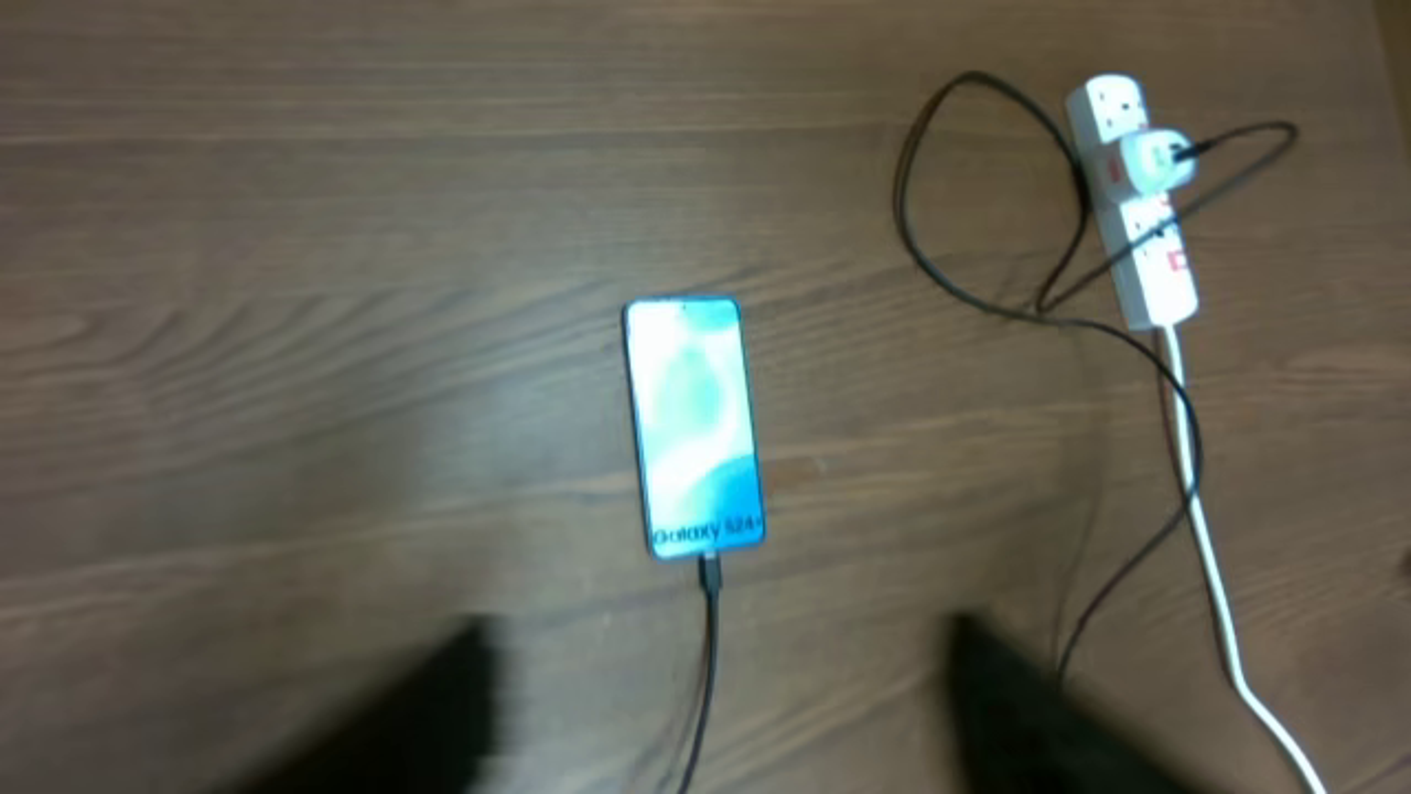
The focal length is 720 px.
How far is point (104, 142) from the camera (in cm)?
36.1
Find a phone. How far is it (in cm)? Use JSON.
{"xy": [697, 462], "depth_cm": 44.1}
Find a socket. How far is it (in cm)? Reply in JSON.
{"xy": [1154, 279], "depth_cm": 56.7}
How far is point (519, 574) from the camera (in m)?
0.407
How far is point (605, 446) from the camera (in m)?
0.431
